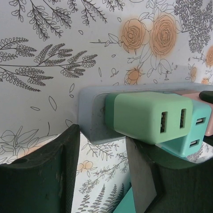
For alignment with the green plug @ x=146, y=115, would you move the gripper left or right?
Right, I think.
